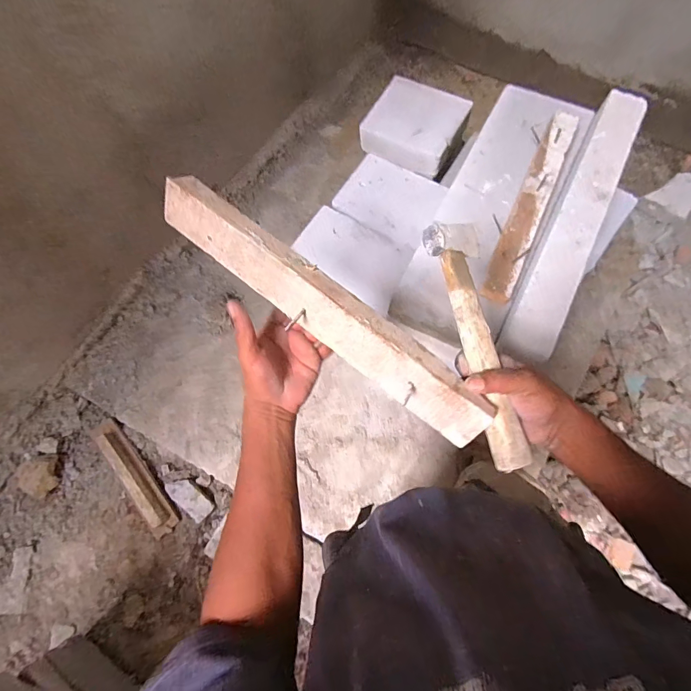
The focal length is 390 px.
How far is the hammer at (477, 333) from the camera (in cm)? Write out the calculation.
Edge pixels: (444, 224), (523, 468)
True size across the view ~ 27.2 cm
Apparent size = sqrt((523 - 444)**2 + (468 - 224)**2) = 256 px
Distance = focal length * true size / apparent size = 390 * 27.2 / 256 = 41.4 cm
